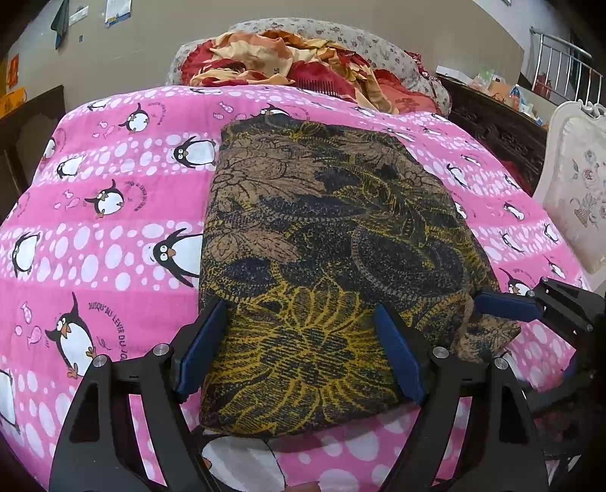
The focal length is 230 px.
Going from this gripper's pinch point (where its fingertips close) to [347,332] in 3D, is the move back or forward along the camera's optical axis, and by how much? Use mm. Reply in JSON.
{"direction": "back", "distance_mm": 28}

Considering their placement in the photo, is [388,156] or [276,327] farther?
[388,156]

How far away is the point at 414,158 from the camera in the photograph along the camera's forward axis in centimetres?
25.8

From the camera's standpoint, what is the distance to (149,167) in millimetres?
203

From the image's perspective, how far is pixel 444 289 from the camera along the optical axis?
0.12 meters

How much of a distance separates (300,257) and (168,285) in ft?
0.28

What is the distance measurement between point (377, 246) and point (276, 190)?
7.8cm

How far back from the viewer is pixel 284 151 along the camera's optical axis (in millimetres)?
198

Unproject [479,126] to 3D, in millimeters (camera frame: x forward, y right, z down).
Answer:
(847, 984, -663)

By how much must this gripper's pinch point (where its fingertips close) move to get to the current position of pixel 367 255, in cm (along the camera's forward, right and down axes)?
(0.1, 4.0, -3.0)

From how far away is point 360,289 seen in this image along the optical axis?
0.12 metres

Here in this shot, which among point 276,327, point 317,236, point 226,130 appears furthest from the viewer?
point 226,130

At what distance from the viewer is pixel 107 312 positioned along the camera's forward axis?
0.344 ft

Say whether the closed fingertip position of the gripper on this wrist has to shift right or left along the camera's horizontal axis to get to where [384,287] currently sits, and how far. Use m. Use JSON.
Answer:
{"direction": "right", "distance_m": 0.047}

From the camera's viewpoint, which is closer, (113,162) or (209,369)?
(209,369)

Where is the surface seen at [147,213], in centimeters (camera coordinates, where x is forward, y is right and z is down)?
(16.8, -13.1, -2.9)

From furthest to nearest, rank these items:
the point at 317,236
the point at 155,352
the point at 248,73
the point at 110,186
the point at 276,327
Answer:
the point at 248,73 → the point at 110,186 → the point at 317,236 → the point at 276,327 → the point at 155,352

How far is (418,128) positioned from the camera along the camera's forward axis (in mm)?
436

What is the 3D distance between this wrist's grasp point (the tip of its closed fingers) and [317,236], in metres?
0.04

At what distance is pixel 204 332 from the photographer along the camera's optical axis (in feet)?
0.28

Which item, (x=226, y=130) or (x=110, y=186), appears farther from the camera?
(x=226, y=130)

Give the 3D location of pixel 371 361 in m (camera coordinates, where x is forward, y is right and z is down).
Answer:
(0.093, 0.033, 0.051)

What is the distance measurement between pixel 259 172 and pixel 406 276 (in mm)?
129

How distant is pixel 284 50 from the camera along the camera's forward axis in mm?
550

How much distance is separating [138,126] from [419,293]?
13.37 inches

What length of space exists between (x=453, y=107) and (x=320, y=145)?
1.36 meters

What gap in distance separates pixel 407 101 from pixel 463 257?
0.91 meters
